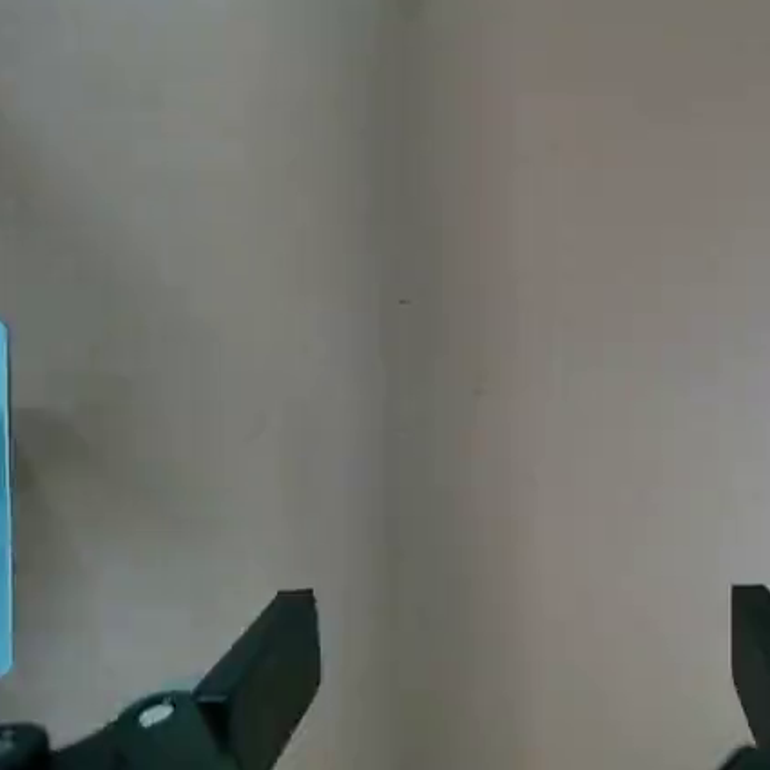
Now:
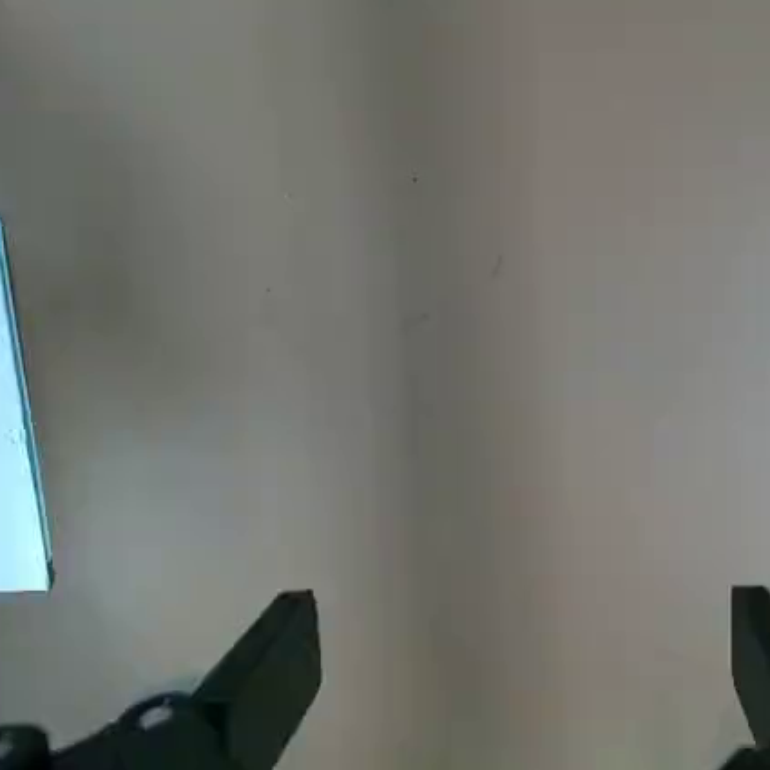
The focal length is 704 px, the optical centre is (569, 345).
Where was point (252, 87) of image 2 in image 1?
[255, 215]
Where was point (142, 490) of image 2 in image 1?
[110, 598]
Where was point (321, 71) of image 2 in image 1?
[319, 202]
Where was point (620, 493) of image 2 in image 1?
[589, 612]
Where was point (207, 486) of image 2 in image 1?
[177, 596]
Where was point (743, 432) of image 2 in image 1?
[712, 552]
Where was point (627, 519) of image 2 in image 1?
[596, 639]
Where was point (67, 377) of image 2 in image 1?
[50, 483]
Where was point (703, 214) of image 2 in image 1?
[672, 340]
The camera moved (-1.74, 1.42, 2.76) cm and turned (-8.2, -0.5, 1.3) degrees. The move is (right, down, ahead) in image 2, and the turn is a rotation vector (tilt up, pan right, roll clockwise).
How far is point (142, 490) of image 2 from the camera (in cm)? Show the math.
Match in image 1: (110, 598)
Lens distortion: small
Corrected for the turn = (110, 598) rotated by (8.2, 0.5, -1.3) degrees = (141, 498)
Parallax in y = 498 - 490 = 8 px, too small to triangulate
Depth by eye ≈ 60.8 cm
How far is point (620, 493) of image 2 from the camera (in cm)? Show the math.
Match in image 1: (589, 612)
Lens distortion: small
Corrected for the turn = (589, 612) rotated by (8.2, 0.5, -1.3) degrees = (599, 501)
Parallax in x = 599 - 620 = -21 px
Pixels from centre = 599 - 569 = 30 px
Depth = (focal length · move right - pixels from centre · move ahead) / parallax = (704 · (-1.74) - 30 · 2.76) / (-21) = (-1224.96 - 82.8) / (-21) = -1307.76 / (-21) = 62.3 cm
